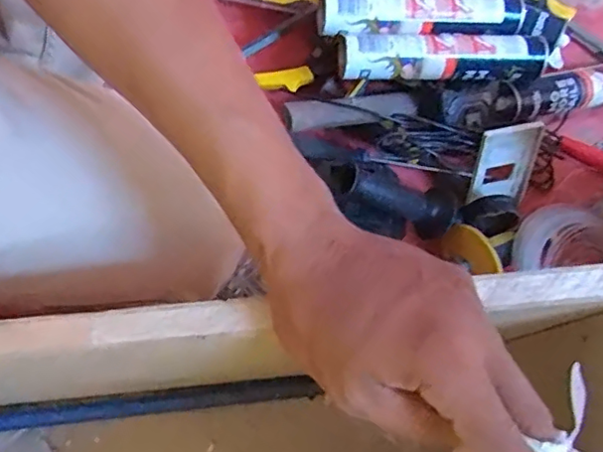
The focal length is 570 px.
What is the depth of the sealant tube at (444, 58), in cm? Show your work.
Edges: (337, 58), (551, 58)
Real size ≈ 23.6 cm
Size in the image = 551 − 337 = 214 px
Depth = focal length × real size ÷ size in the image = 570 × 23.6 ÷ 214 = 62.9 cm
